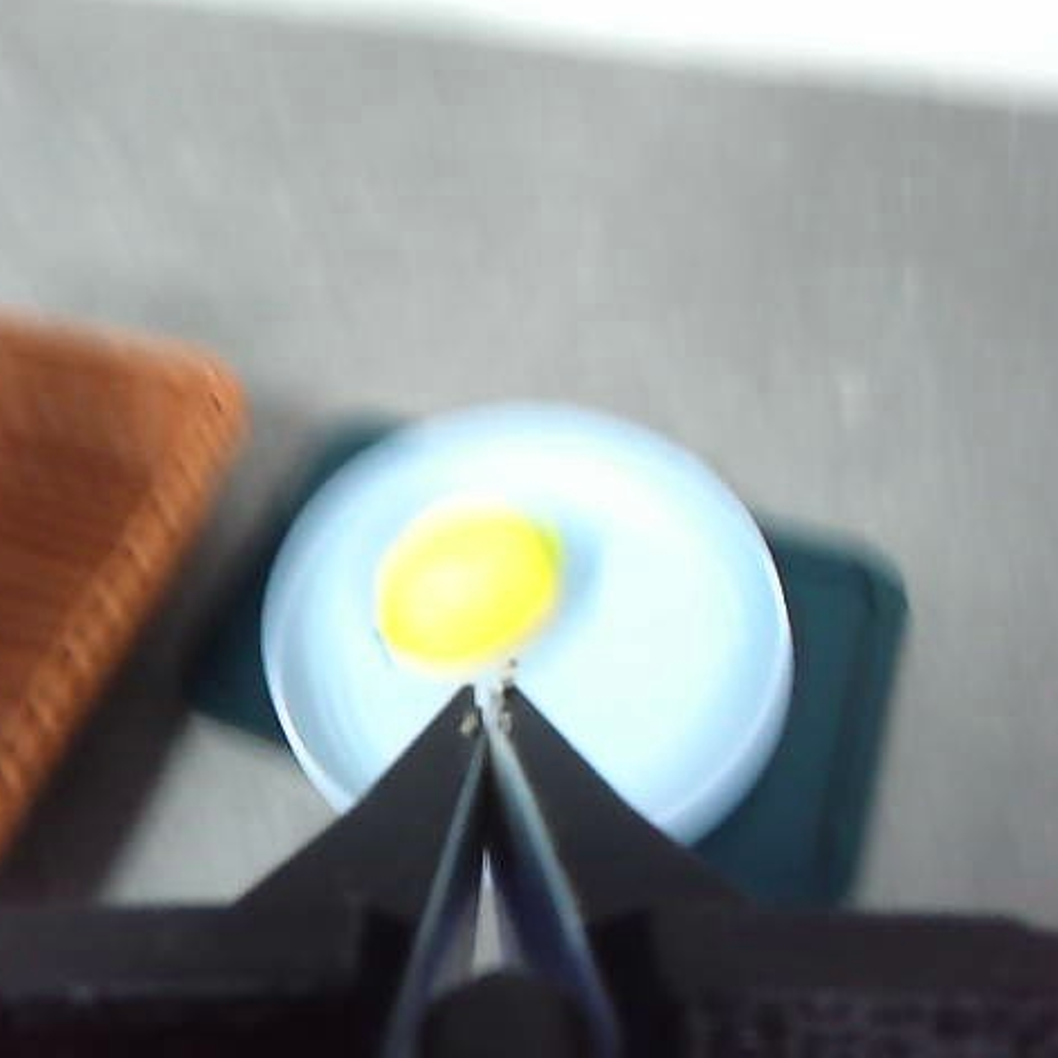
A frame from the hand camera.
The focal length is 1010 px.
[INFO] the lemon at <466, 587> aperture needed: 7 cm.
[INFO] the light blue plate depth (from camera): 39 cm.
